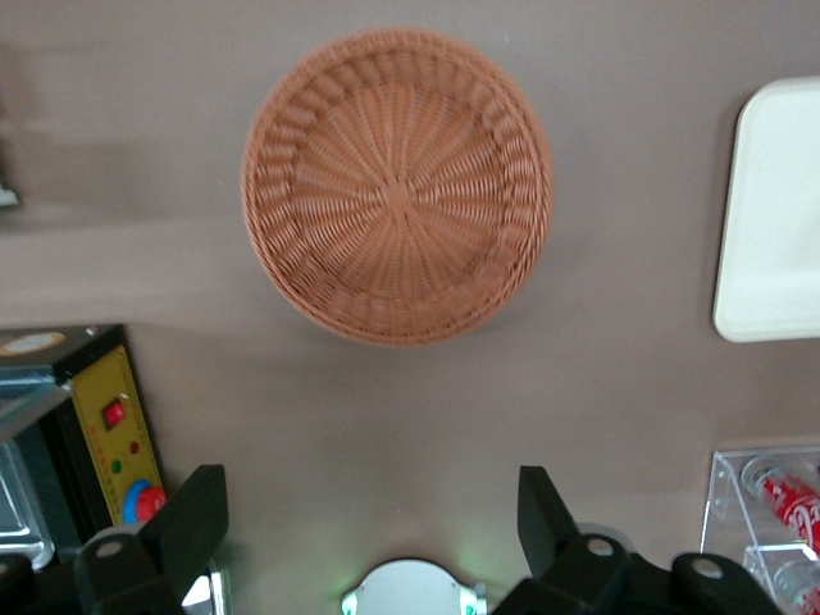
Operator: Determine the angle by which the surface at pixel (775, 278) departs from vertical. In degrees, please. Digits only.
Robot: 90
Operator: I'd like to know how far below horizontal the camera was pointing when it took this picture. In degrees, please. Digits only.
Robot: 72
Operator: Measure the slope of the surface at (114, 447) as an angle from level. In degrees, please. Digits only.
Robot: 89
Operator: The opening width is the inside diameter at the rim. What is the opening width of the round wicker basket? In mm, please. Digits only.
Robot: 275
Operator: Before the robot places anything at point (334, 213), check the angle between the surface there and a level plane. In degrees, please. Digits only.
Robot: 2
